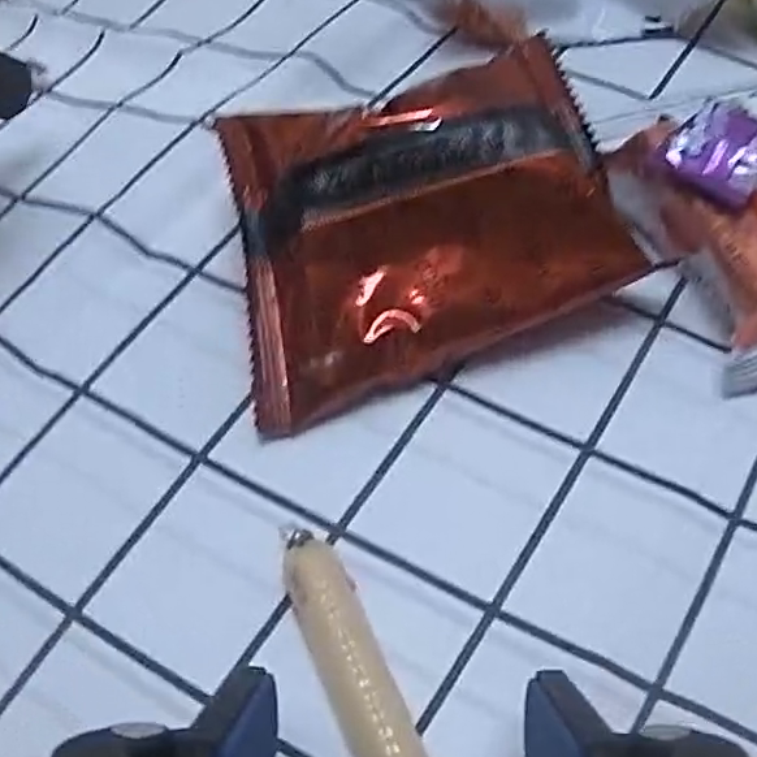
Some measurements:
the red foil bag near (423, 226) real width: 9.2 cm.
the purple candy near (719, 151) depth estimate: 23.2 cm.
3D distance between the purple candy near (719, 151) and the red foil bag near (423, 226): 8.2 cm.
